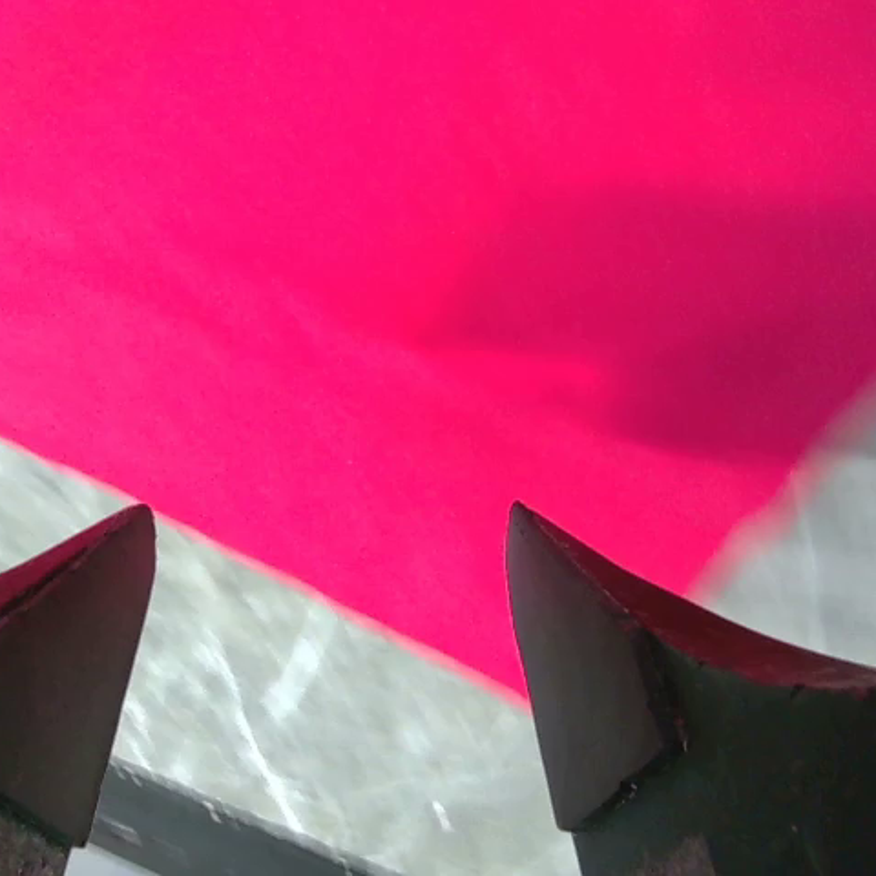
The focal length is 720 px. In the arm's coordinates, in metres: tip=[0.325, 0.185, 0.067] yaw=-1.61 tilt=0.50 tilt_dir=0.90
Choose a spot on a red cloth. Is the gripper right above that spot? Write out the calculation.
Red cloth: at (340, 278)
Going straight down, the gripper lands at: (415, 401)
Gap right in the picture ~ -0.020 m
Gap up in the picture ~ 0.031 m
Picture right, in the arm's axes = (cos(yaw), sin(yaw)) = (cos(-1.61), sin(-1.61)) = (-0.039, -0.999)
Picture up, in the arm's axes = (-sin(yaw), cos(yaw)) = (0.999, -0.039)
Move = gap right * picture right + gap up * picture up = -0.020 * (-0.039, -0.999) + 0.031 * (0.999, -0.039) = (0.032, 0.019) m
Target = tip + move = (0.325, 0.185) + (0.032, 0.019) = (0.357, 0.204) m
Length of the move = sqrt(0.032**2 + 0.019**2) = 0.037 m
Lined up (within 0.02 m)? 0.037 >= 0.02, so no
